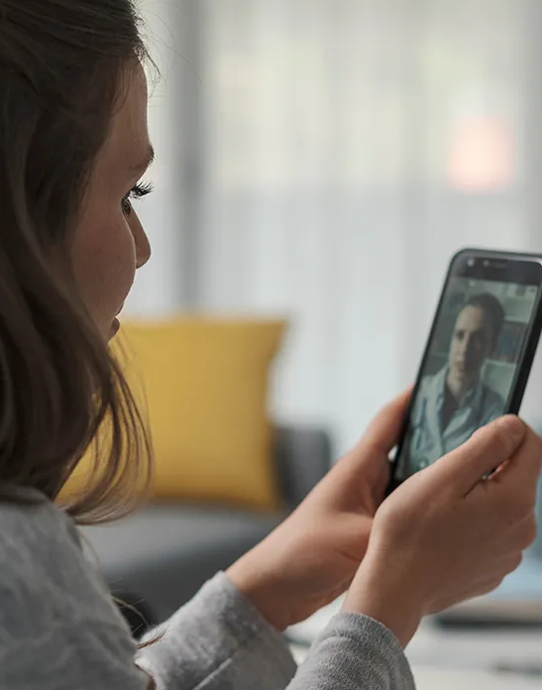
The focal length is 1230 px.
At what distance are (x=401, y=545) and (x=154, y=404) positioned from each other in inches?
85.9

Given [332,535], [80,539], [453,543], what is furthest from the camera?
[332,535]

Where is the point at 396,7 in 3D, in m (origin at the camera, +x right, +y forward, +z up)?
(0.37, 3.63, 0.99)

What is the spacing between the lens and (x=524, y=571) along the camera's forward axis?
197 cm

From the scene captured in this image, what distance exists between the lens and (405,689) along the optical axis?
68cm

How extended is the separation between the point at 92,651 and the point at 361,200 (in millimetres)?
3200

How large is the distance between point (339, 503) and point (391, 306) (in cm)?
276

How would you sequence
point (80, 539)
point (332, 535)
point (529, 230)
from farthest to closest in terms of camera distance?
point (529, 230)
point (332, 535)
point (80, 539)

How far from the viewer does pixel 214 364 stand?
9.54 feet

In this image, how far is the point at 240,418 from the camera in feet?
9.44

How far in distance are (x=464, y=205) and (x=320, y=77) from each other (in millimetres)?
574

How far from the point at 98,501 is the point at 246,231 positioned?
10.0ft

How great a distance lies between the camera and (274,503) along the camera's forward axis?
9.48 feet

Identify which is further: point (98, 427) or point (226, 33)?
point (226, 33)

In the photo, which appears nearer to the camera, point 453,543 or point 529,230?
point 453,543

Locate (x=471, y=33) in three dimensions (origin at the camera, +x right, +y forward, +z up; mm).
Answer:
(581, 3575, 905)

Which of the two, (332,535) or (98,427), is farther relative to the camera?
(332,535)

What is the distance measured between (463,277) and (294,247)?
9.03ft

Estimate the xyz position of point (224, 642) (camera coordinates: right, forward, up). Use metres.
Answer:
(-0.03, 0.84, -0.20)

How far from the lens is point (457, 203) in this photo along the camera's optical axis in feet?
11.9

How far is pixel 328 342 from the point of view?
369 centimetres

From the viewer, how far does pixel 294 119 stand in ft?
12.2

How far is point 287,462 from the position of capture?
294cm
